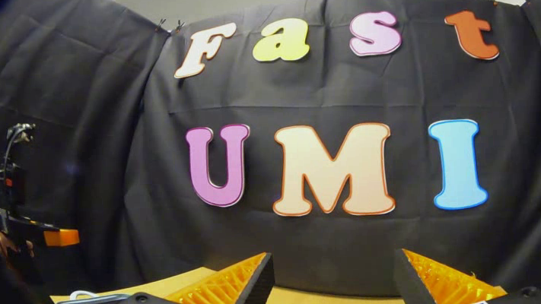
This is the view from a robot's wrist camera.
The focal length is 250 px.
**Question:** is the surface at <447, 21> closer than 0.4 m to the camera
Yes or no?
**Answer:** No.

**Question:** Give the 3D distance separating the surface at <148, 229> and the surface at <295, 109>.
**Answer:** About 0.866 m.

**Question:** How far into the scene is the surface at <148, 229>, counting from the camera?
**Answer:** About 0.954 m.

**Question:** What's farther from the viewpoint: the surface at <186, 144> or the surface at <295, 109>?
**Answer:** The surface at <186, 144>.

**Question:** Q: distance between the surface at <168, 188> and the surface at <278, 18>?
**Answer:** About 0.922 m.

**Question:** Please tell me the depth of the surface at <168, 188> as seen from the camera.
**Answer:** About 0.938 m.

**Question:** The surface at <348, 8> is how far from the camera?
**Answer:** About 0.810 m.

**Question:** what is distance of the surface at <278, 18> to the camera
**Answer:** About 0.923 m.

